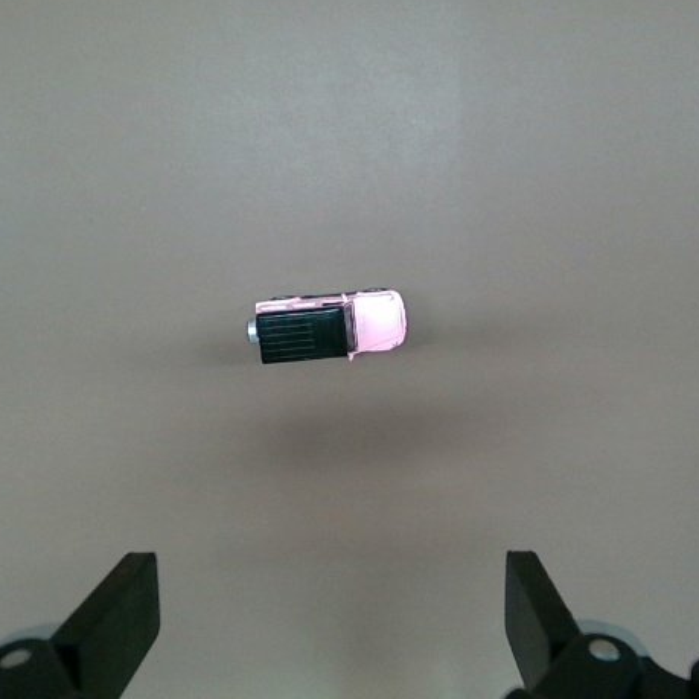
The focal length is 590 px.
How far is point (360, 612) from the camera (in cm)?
58.7
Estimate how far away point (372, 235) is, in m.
0.513
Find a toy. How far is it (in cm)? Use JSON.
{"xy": [332, 325], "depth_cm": 47.1}
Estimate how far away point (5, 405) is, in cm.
53.8
